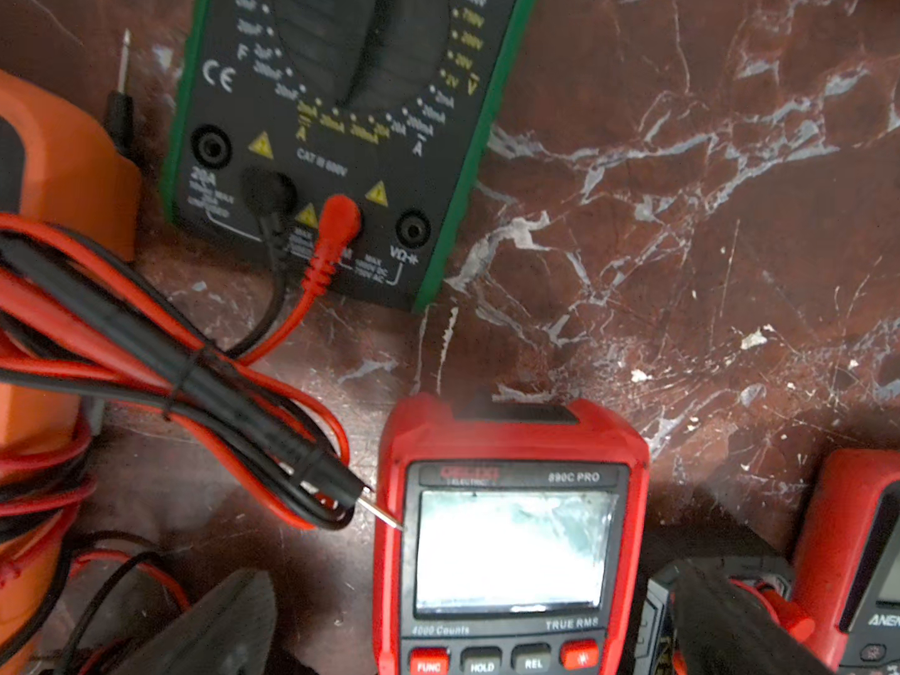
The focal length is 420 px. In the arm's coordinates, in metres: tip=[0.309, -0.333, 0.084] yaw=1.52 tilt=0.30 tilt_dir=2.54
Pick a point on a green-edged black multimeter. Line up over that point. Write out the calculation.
Green-edged black multimeter: pixel (343, 79)
Where the gripper would land: (458, 523)
Gap right in the image ~ -0.027 m
Gap up in the image ~ 0.110 m
Image right, in the arm's axes = (cos(yaw), sin(yaw)) = (cos(1.52), sin(1.52)) = (0.051, 0.999)
Image up, in the arm's axes = (-sin(yaw), cos(yaw)) = (-0.999, 0.051)
Move = gap right * image right + gap up * image up = -0.027 * (0.051, 0.999) + 0.110 * (-0.999, 0.051) = (-0.111, -0.021) m
Goal = tip + move = (0.309, -0.333) + (-0.111, -0.021) = (0.198, -0.354) m
Length of the move = sqrt((-0.111)**2 + (-0.021)**2) = 0.113 m
Lined up before the move (within 0.02 m)? 0.113 >= 0.02, so no
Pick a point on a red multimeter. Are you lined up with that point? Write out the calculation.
Red multimeter: pixel (514, 487)
Where the gripper would land: (458, 523)
Gap right in the image ~ 0.017 m
Gap up in the image ~ 0.009 m
Image right, in the arm's axes = (cos(yaw), sin(yaw)) = (cos(1.52), sin(1.52)) = (0.051, 0.999)
Image up, in the arm's axes = (-sin(yaw), cos(yaw)) = (-0.999, 0.051)
Move = gap right * image right + gap up * image up = 0.017 * (0.051, 0.999) + 0.009 * (-0.999, 0.051) = (-0.008, 0.017) m
Goal = tip + move = (0.309, -0.333) + (-0.008, 0.017) = (0.301, -0.316) m
Length of the move = sqrt((-0.008)**2 + 0.017**2) = 0.019 m
Lined up (within 0.02 m)? 0.019 < 0.02, so yes
